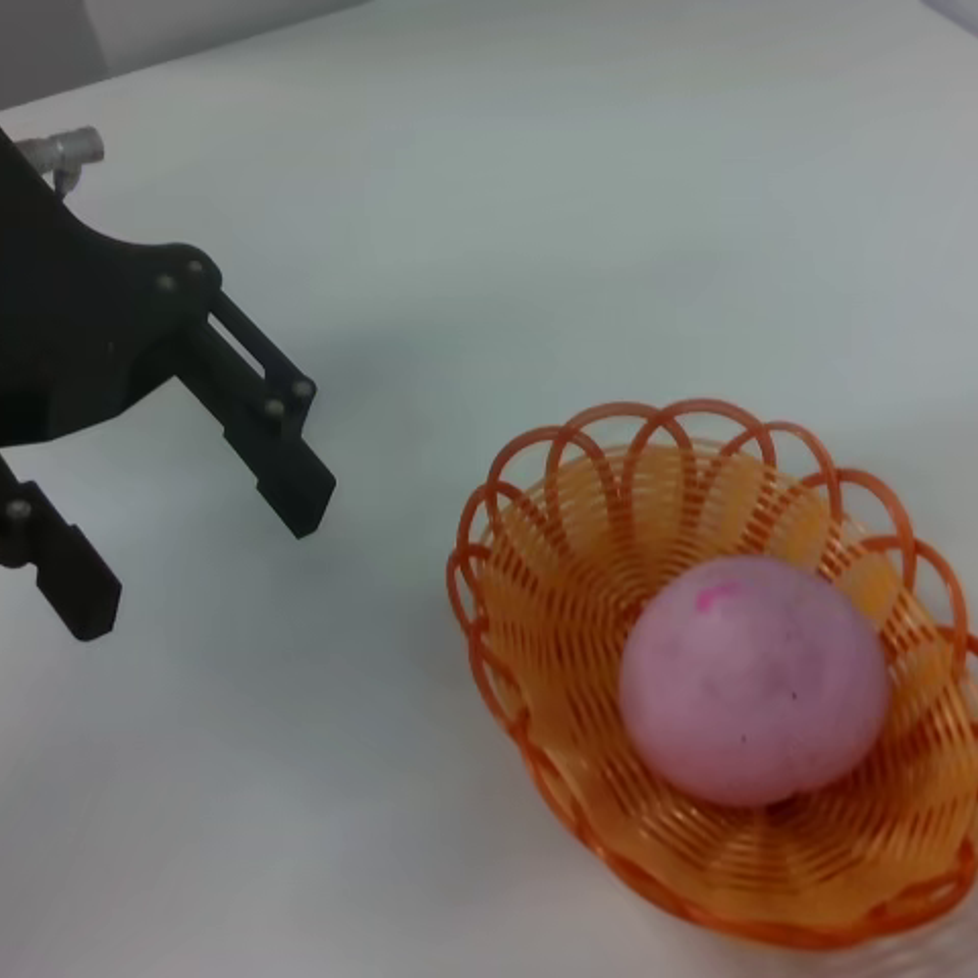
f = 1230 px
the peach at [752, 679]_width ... 6.4 centimeters
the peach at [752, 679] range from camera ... 29.8 centimeters
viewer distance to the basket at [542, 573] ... 37.8 centimeters
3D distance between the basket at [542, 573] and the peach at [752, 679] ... 9.5 centimeters
